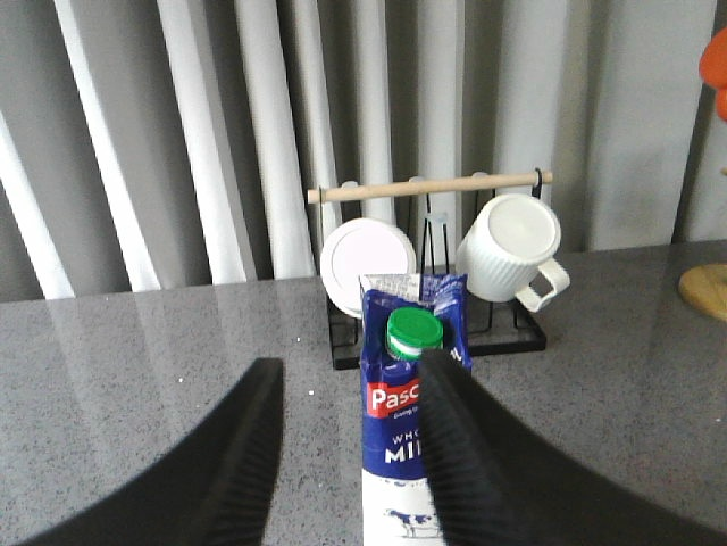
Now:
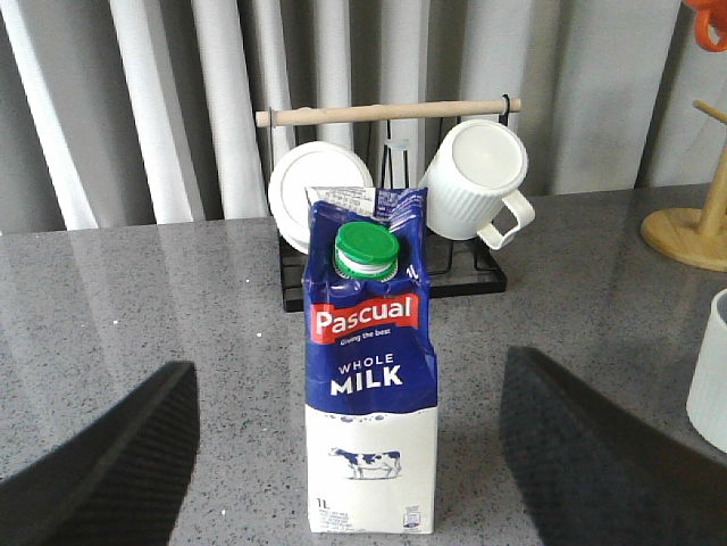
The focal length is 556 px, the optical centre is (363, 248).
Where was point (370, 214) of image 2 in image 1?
[416, 299]
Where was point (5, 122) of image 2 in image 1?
[82, 195]
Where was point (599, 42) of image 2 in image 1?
[627, 109]
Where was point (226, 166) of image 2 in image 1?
[278, 231]
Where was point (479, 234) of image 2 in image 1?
[518, 297]
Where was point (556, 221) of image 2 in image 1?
[593, 278]
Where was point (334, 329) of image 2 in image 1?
[388, 404]
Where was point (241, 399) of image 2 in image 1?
[297, 456]
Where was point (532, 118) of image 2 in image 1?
[566, 179]
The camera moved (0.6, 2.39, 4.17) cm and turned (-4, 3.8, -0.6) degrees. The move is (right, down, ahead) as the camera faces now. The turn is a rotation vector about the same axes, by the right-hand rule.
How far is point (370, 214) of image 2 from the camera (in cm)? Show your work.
In image 1: (416, 299)
Lens distortion: small
With the camera's turn undone = (416, 299) rotated by (4, -3.8, 0.6) degrees = (378, 260)
Disparity in y = 260 - 214 = 46 px
Pixels from centre = 260 - 248 = 12 px
Depth = (focal length * move down - pixels from centre * move ahead) / disparity = (556 * 2.39 - 12 * 4.17) / 46 = (1328.84 - 50.04) / 46 = 1278.8 / 46 = 27.8 cm
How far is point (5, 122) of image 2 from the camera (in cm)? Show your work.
In image 1: (82, 195)
Lens distortion: small
With the camera's turn undone = (82, 195) rotated by (4, -3.8, 0.6) degrees = (32, 149)
Disparity in x = 32 - 5 = 27 px
Pixels from centre = 32 - 363 = -331 px
Depth = (focal length * move right - pixels from centre * move ahead) / disparity = (556 * 0.6 - (-331) * 4.17) / 27 = (333.6 - (-1380.27)) / 27 = 1713.87 / 27 = 63.5 cm
